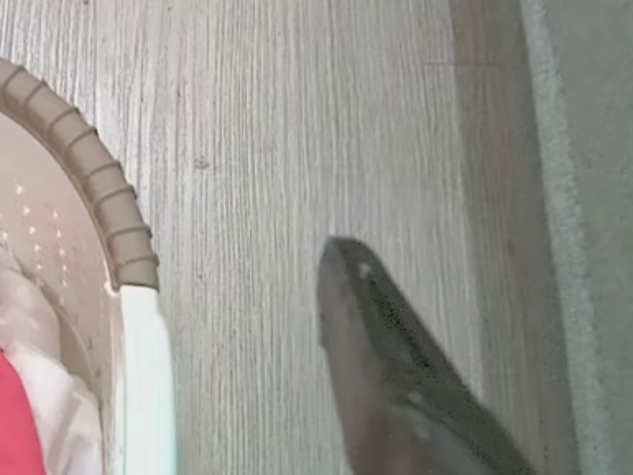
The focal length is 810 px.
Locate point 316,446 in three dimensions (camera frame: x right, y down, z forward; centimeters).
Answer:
(-0.2, 7.6, 31.9)

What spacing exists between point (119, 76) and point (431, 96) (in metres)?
0.135

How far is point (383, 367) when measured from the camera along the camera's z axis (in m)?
0.090

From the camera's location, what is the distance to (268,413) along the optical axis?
1.048 ft

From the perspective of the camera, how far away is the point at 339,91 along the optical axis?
1.166 ft

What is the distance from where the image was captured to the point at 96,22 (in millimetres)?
348

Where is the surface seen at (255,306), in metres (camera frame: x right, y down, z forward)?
(-0.025, 0.027, 0.328)

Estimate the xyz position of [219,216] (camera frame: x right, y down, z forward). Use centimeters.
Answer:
(-4.0, -0.9, 33.5)

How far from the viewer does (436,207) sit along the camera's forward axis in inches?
13.71

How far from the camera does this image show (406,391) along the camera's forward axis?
87mm

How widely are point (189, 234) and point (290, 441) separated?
0.286ft

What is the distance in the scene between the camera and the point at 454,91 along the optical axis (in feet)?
1.185

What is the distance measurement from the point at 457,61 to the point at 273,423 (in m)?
0.171

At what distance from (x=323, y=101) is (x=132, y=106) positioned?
8.3 cm

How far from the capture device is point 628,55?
0.188m

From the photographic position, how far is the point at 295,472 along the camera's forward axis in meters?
0.316

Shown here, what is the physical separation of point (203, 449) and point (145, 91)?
0.149m
